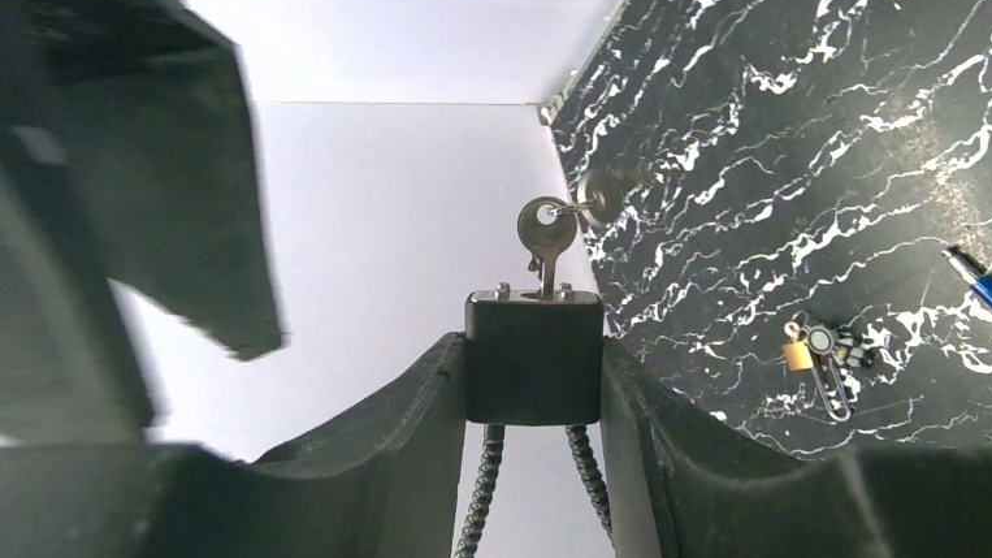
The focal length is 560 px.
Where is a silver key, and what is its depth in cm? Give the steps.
Pixel: (545, 234)
Opposite edges: (531, 252), (575, 237)
Apparent size = sqrt((575 - 531)^2 + (252 - 237)^2) = 46 px
True size ≈ 1.2 cm
Depth = focal length * true size / apparent size = 560 * 1.2 / 46 = 14.6 cm
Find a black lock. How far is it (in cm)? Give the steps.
Pixel: (533, 334)
Opposite edges: (534, 292), (534, 425)
Apparent size = 425 - 292 = 133 px
True size ≈ 3.2 cm
Depth = focal length * true size / apparent size = 560 * 3.2 / 133 = 13.5 cm
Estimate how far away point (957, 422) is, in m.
0.42
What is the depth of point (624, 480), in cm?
9.4
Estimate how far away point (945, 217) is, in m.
0.41
